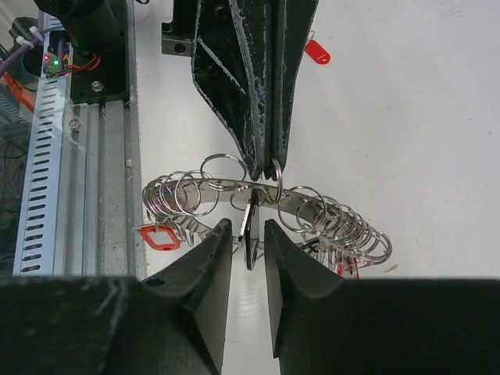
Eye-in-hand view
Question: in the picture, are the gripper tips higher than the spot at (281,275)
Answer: yes

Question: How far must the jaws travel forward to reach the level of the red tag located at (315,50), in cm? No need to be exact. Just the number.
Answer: 33

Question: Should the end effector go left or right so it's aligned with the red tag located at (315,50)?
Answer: right

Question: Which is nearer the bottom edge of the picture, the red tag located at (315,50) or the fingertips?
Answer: the fingertips

